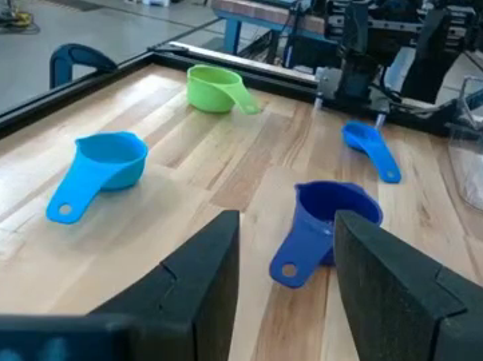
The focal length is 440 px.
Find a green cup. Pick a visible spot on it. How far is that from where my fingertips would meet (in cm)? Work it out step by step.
Where the fingertips would meet: pixel (293, 231), depth ~ 11.0 cm
Green cup: pixel (216, 86), depth ~ 61.1 cm
Ahead = object depth - fingertip depth = 61.1 - 11.0 = 50.1 cm
Right of the fingertips ~ -6.2 cm
Down from the fingertips ~ -11.7 cm
Straight-line distance = sqrt(ahead**2 + right**2 + down**2) = sqrt(50.1**2 + (-6.2)**2 + (-11.7)**2) = 51.8 cm
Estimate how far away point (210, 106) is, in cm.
62.9
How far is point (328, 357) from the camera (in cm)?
29.1
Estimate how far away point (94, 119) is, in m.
0.55
